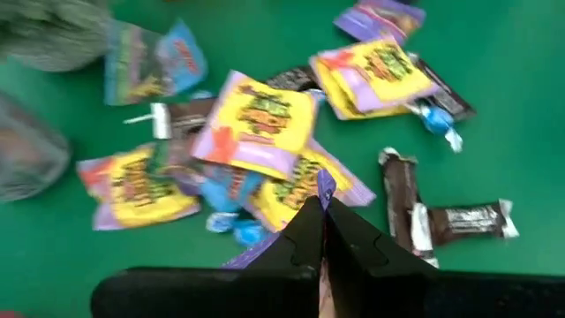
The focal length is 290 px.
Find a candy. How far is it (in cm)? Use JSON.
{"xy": [256, 133], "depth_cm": 20.8}
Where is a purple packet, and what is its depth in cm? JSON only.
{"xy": [377, 18], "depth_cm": 29.3}
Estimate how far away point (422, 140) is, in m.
0.242
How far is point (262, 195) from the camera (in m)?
0.201
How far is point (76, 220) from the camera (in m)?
0.212
